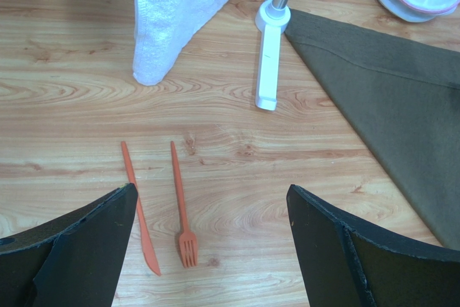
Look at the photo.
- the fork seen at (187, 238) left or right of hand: left
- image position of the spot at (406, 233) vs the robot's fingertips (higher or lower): lower
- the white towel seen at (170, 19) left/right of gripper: left
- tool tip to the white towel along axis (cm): 21.1
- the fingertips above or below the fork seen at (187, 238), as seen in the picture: above
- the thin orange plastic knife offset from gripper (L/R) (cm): left 8.3
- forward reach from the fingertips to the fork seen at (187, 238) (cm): 7.1
